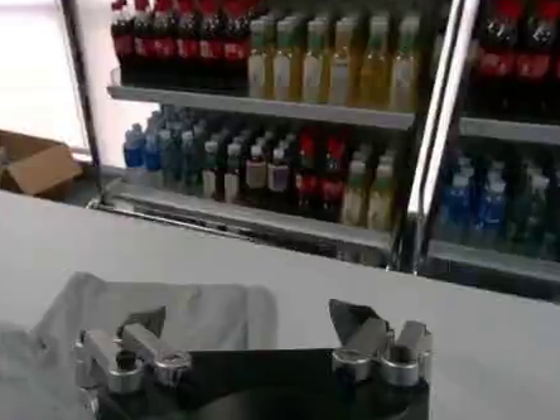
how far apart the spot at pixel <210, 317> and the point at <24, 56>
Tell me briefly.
Best guess: 237.2 centimetres.
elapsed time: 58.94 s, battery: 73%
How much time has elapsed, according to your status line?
58.94 s
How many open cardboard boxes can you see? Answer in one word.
One
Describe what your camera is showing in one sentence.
A gripper is over a white counter with a crumpled grey cloth on it, and behind the counter are shelves stocked with bottled drinks and a cardboard box off to the left.
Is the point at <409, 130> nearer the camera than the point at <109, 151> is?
Yes.
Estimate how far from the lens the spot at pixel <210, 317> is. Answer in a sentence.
I'd estimate 32.3 centimetres.
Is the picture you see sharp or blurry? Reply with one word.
Blurry
